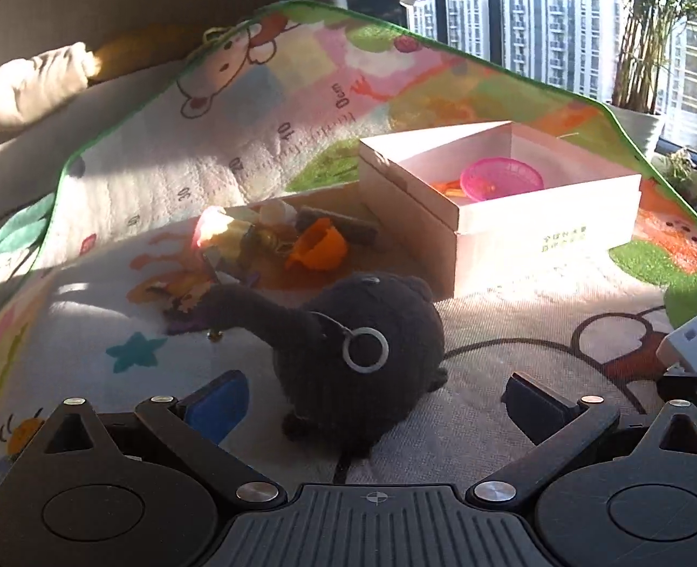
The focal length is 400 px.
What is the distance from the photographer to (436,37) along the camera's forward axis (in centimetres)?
307.6

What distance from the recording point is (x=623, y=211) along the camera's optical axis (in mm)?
287

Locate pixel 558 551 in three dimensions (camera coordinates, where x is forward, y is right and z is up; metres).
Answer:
(0.043, 0.029, -0.039)

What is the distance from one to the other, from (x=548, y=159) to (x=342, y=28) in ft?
1.490

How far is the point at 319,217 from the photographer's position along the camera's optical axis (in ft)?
1.152

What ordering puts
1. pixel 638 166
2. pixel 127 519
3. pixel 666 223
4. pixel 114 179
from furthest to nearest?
pixel 114 179, pixel 638 166, pixel 666 223, pixel 127 519

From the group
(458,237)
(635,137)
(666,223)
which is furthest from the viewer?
(635,137)

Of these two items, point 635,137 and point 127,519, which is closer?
point 127,519

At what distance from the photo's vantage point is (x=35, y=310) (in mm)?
326

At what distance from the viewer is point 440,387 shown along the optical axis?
21.5cm

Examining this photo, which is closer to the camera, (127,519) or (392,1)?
(127,519)

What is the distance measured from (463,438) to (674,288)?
230 millimetres

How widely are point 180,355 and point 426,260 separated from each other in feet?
0.620

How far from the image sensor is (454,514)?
0.054m

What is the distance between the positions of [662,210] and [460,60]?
0.413m

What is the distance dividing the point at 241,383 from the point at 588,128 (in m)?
0.607

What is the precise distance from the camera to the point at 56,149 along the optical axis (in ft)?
3.062

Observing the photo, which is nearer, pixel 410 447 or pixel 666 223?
pixel 410 447

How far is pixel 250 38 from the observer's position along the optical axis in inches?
25.02

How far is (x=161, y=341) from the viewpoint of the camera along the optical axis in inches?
10.19

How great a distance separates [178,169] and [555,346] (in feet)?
2.130

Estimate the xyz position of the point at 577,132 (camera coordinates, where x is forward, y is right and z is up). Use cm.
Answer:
(50.4, 34.0, 22.7)

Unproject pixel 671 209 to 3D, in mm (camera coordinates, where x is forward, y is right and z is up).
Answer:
(350, 370, 85)
